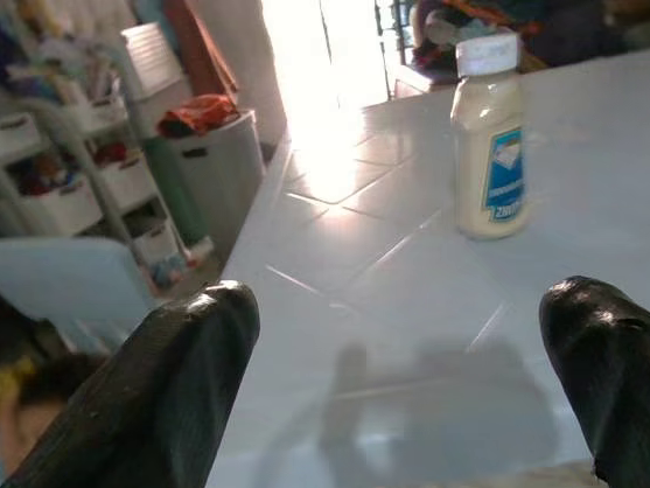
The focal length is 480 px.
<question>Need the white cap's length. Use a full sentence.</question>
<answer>The physical length of the white cap comes to roughly 3.8 cm.</answer>
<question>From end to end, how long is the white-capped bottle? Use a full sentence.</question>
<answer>The maximum extent of the white-capped bottle is roughly 13.7 cm.</answer>
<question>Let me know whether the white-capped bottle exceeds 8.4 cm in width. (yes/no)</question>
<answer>no</answer>
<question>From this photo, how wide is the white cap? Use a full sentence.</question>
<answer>To fit around the white cap, the fingers should spread 2.3 cm.</answer>
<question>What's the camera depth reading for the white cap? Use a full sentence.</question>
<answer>The distance between the camera and the white cap comes out to 29.6 cm.</answer>
